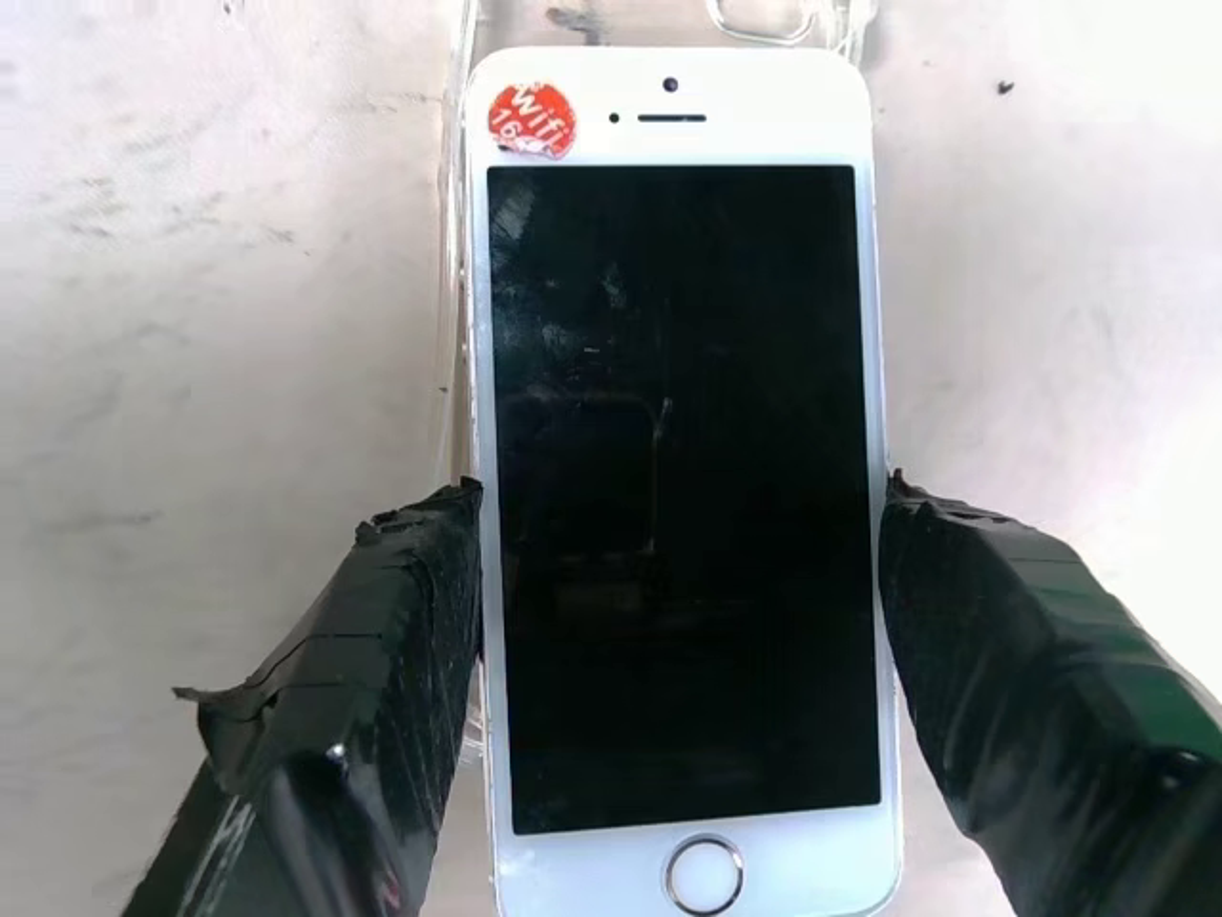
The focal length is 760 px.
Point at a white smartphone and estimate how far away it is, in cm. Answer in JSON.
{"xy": [676, 362], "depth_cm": 9.6}
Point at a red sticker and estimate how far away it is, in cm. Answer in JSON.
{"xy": [531, 119], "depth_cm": 9.5}
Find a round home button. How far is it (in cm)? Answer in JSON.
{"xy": [707, 864], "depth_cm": 9.6}
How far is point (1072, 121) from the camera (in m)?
0.118
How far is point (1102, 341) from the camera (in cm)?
11.9
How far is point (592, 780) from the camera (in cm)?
9.4
